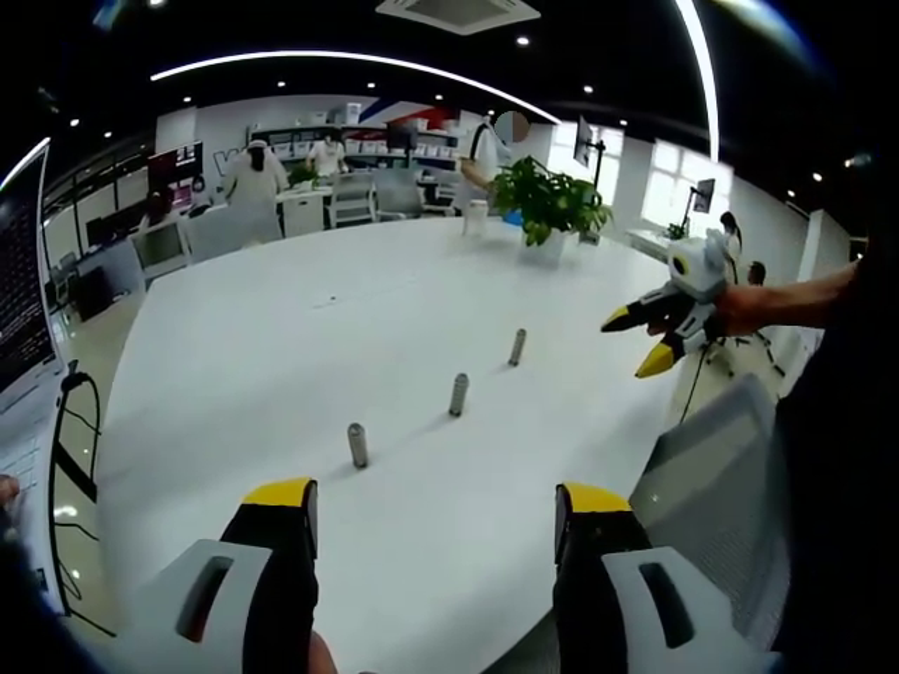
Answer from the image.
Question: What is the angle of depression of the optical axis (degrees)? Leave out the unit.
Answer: 32

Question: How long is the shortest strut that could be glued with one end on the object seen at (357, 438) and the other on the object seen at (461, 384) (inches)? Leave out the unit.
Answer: 4

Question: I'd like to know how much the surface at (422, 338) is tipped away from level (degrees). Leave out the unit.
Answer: 0

